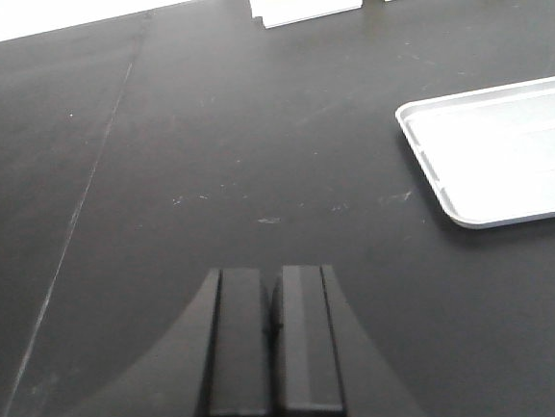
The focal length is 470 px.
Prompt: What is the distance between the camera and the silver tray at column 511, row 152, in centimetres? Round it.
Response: The silver tray at column 511, row 152 sits about 33 centimetres away.

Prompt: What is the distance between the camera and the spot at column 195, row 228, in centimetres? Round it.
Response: The spot at column 195, row 228 sits about 34 centimetres away.

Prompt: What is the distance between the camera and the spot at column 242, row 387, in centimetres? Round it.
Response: The spot at column 242, row 387 sits about 8 centimetres away.

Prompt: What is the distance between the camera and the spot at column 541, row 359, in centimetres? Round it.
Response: The spot at column 541, row 359 sits about 23 centimetres away.

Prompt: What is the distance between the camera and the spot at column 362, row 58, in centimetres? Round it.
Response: The spot at column 362, row 58 sits about 49 centimetres away.

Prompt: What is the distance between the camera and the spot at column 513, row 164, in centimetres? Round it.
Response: The spot at column 513, row 164 sits about 32 centimetres away.

